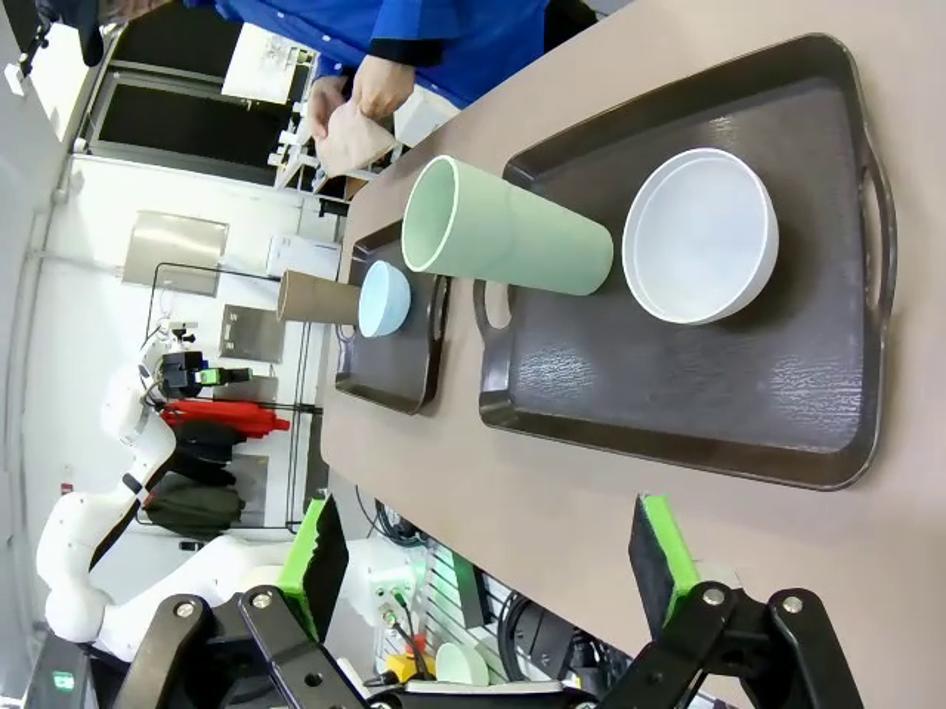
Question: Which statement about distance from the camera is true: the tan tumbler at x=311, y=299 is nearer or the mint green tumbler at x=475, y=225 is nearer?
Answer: The mint green tumbler is nearer

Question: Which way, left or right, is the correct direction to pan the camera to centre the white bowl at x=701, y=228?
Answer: Right

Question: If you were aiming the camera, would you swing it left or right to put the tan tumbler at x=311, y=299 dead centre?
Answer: Left

